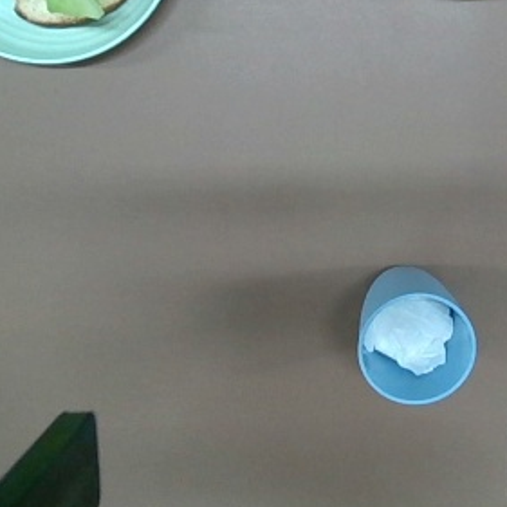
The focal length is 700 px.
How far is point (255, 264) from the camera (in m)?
0.563
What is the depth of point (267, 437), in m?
0.586
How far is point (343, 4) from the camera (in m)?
0.535
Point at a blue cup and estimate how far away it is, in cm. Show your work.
Location: (403, 282)
Edge pixels: (416, 269), (416, 405)
Span in pixels = 405 - 269 = 136 px
Actual span ≈ 9.9 cm
Distance = focal length * actual span / span in pixels = 700 * 9.9 / 136 = 51.0 cm
